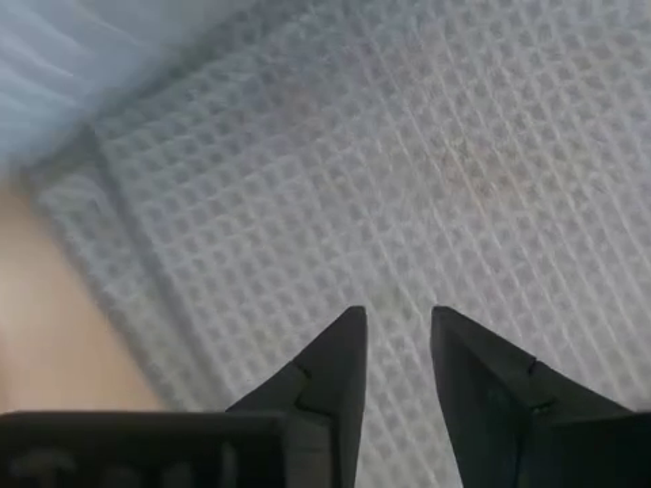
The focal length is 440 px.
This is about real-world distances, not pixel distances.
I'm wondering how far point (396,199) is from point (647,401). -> They're about 11.1 cm apart.
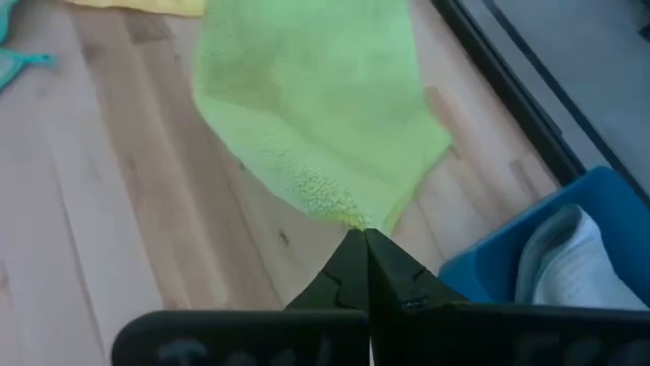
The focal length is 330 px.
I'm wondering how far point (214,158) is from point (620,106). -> They're about 221.3 cm apart.
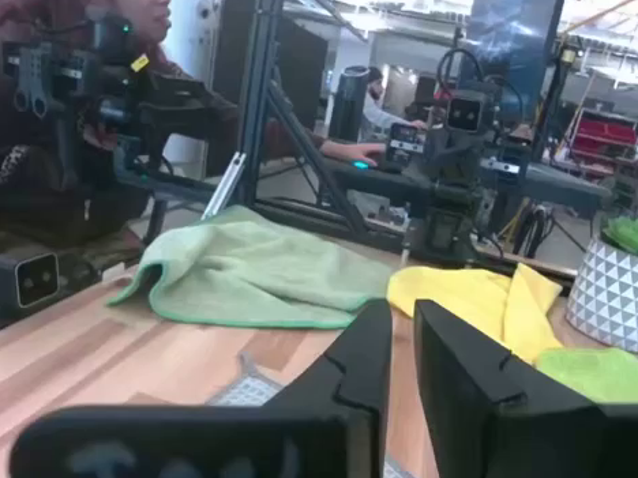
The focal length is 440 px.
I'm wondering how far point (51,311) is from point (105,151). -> They're about 47.8 cm apart.
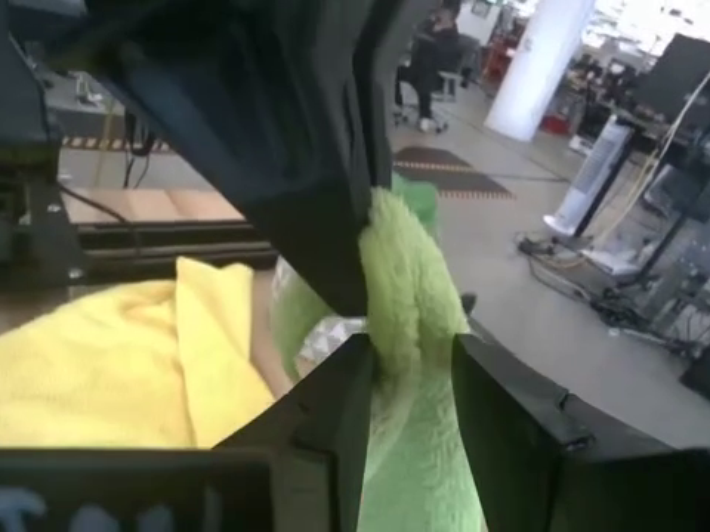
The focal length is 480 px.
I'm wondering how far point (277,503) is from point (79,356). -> They're about 36.2 cm apart.
